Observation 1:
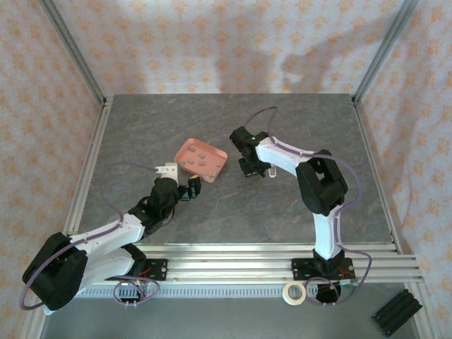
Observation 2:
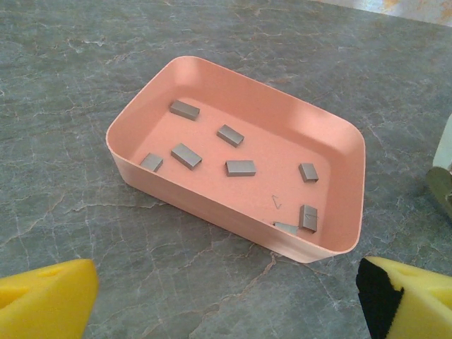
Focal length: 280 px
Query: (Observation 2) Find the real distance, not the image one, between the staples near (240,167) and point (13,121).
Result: 18.9 cm
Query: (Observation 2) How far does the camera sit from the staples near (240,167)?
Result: 23.6 cm
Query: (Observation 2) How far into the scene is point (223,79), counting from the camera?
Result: 25.5 cm
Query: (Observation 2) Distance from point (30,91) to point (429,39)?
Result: 64.8 cm
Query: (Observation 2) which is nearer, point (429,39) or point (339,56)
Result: Point (339,56)
